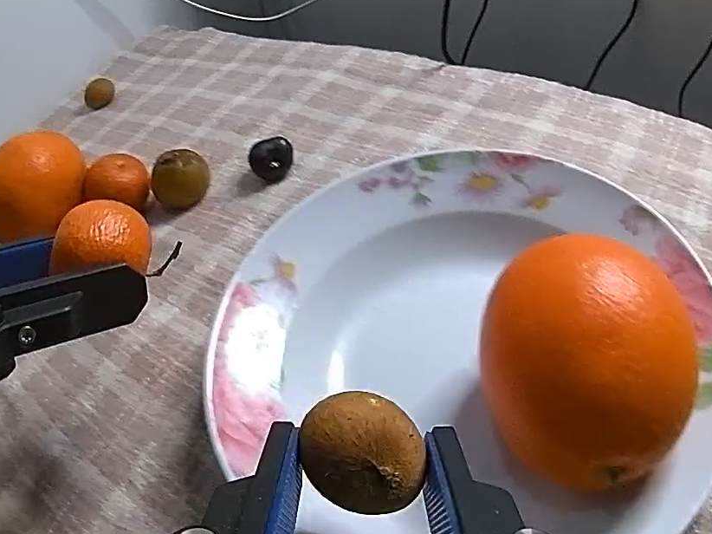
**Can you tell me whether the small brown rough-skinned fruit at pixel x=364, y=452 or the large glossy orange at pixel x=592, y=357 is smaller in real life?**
small brown rough-skinned fruit

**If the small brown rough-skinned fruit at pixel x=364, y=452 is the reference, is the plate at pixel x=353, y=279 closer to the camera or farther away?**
farther

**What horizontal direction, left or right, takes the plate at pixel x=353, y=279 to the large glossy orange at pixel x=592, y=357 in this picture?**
right

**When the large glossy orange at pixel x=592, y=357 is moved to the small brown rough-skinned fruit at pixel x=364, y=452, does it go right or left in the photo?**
left

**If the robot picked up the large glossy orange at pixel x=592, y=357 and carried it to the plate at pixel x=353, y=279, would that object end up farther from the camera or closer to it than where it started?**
farther

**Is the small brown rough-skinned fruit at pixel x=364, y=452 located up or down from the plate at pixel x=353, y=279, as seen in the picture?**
down

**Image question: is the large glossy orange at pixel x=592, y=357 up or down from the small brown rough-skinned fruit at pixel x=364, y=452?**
up

